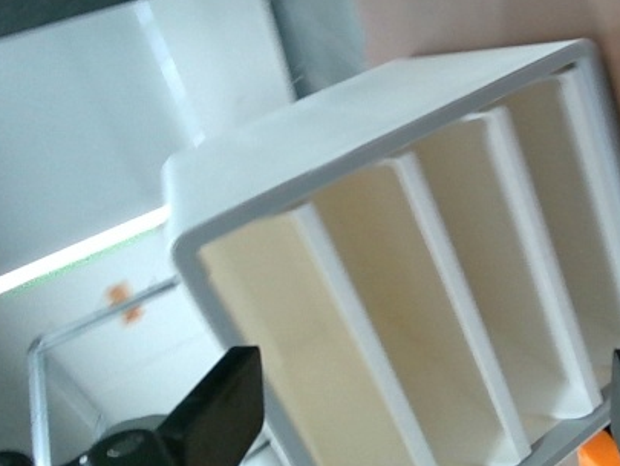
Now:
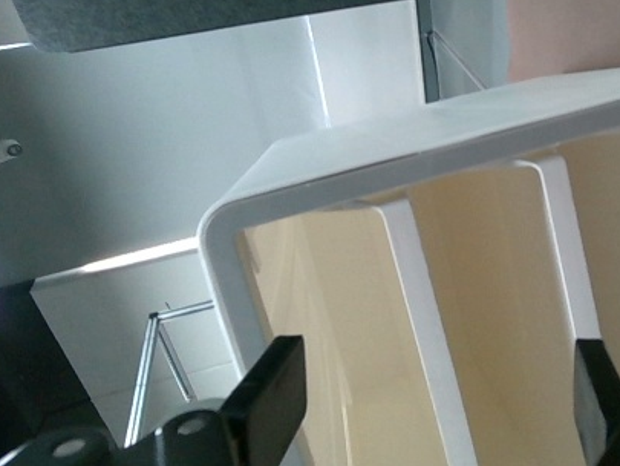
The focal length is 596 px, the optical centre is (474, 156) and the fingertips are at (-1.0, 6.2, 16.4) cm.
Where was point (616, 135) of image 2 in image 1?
[447, 129]
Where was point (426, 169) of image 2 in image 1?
[320, 181]
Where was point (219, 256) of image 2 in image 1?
[187, 272]
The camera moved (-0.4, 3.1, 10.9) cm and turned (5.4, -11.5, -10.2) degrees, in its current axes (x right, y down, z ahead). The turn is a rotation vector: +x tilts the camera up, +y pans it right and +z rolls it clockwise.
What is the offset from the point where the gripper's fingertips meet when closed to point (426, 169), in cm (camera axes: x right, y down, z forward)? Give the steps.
Same point in image 1: (320, 181)
Lens distortion: small
Without the rotation = (320, 181) rotated by (-5.4, 11.5, 10.2) degrees = (435, 219)
Disparity in y = 219 − 169 = 50 px
Pixels from centre = 219 − 156 = 63 px
Depth = (focal length × move down − pixels from centre × move ahead) / disparity = (596 × 3.1 − 63 × 10.9) / 50 = (1847.6 − 686.7) / 50 = 1160.9 / 50 = 23.2 cm
Right of the camera = (x − centre x) × depth / focal length = (426 − 474) × 23.2 / 596 = -1.9 cm
Down from the camera = (y − centre y) × depth / focal length = (169 − 156) × 23.2 / 596 = 0.5 cm
From the fingertips = (right, down, depth) − fingertips = (-1.9, 0.5, 23.2) − (-1.0, 6.2, 16.4) = (-0.9, -5.7, 6.8) cm
Would closing now pinch that exact spot? no
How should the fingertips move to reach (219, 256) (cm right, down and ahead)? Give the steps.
Same point in image 1: (187, 272)
Lens distortion: small
Without the rotation = (187, 272) rotated by (-5.4, 11.5, 10.2) degrees = (299, 280)
Disparity in x = 299 − 219 = 80 px
Pixels from centre = 299 − 474 = -175 px
Depth = (focal length × move right − pixels from centre × move ahead) / disparity = (596 × (-0.4) − (-175) × 10.9) / 80 = (-238.4 − (-1907.5)) / 80 = 1669.1 / 80 = 20.9 cm
Right of the camera = (x − centre x) × depth / focal length = (219 − 474) × 20.9 / 596 = -8.9 cm
Down from the camera = (y − centre y) × depth / focal length = (256 − 156) × 20.9 / 596 = 3.5 cm
From the fingertips = (right, down, depth) − fingertips = (-8.9, 3.5, 20.9) − (-1.0, 6.2, 16.4) = (-7.9, -2.7, 4.5) cm
Would closing now pinch that exact spot? no
